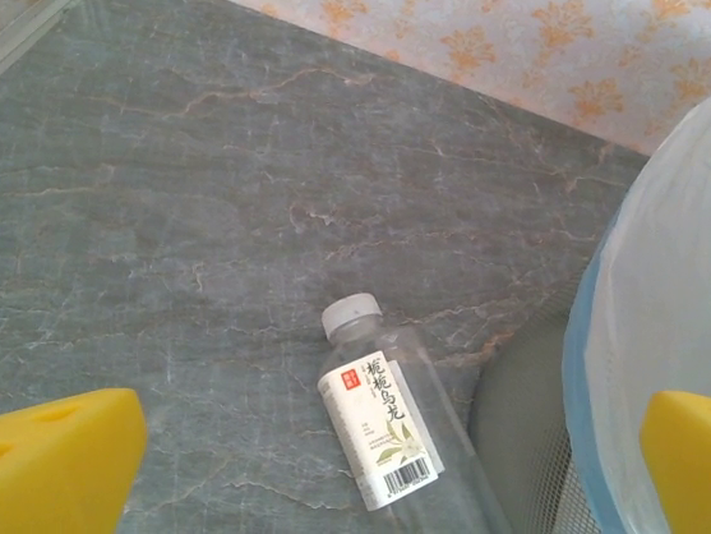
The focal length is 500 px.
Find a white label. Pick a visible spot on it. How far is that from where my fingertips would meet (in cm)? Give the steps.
Where the fingertips would meet: at (392, 414), depth: about 9.4 cm
White label: at (387, 443), depth: about 28.9 cm
Forward = object depth - fingertip depth = 28.9 - 9.4 = 19.5 cm
Right of the fingertips: about 0.0 cm
Down from the fingertips: about 8.9 cm
Distance = sqrt(forward^2 + right^2 + down^2) = sqrt(19.5^2 + 0.0^2 + 8.9^2) = 21.4 cm
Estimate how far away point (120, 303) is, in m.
0.342
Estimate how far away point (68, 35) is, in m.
0.450
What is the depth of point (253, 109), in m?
0.456
